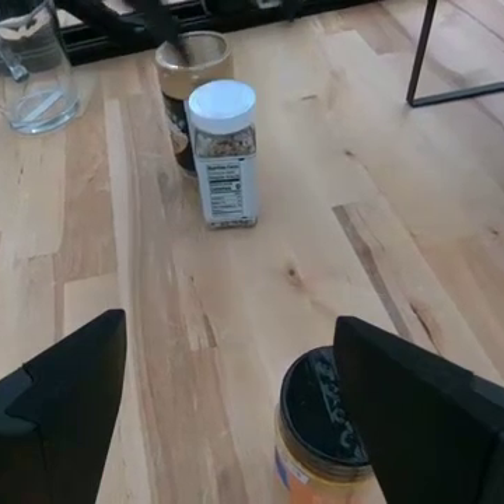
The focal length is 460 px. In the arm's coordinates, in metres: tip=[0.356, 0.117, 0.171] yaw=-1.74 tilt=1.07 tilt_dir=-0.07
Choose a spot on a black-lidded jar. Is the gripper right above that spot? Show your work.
Black-lidded jar: pixel (322, 419)
Going straight down, the gripper lands at: (270, 502)
Error right in the image ≈ 0.024 m
Error up in the image ≈ 0.004 m
Image right, in the arm's axes = (cos(yaw), sin(yaw)) = (cos(-1.74), sin(-1.74)) = (-0.168, -0.986)
Image up, in the arm's axes = (-sin(yaw), cos(yaw)) = (0.986, -0.168)
Move = error right * image right + error up * image up = 0.024 * (-0.168, -0.986) + 0.004 * (0.986, -0.168) = (0.000, -0.024) m
New position = tip + move = (0.356, 0.117) + (0.000, -0.024) = (0.356, 0.093) m
Length of the move = sqrt(0.000^2 + (-0.024)^2) = 0.024 m
Lined up (within 0.02 m)? 0.024 >= 0.02, so no
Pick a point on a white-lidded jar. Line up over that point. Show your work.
White-lidded jar: pixel (223, 151)
Going straight down, the gripper lands at: (270, 502)
Error right in the image ≈ -0.006 m
Error up in the image ≈ 0.196 m
Image right, in the arm's axes = (cos(yaw), sin(yaw)) = (cos(-1.74), sin(-1.74)) = (-0.168, -0.986)
Image up, in the arm's axes = (-sin(yaw), cos(yaw)) = (0.986, -0.168)
Move = error right * image right + error up * image up = -0.006 * (-0.168, -0.986) + 0.196 * (0.986, -0.168) = (0.194, -0.027) m
New position = tip + move = (0.356, 0.117) + (0.194, -0.027) = (0.550, 0.090) m
Length of the move = sqrt(0.194^2 + (-0.027)^2) = 0.196 m
Lined up to begin with (within 0.02 m)? 0.196 >= 0.02, so no
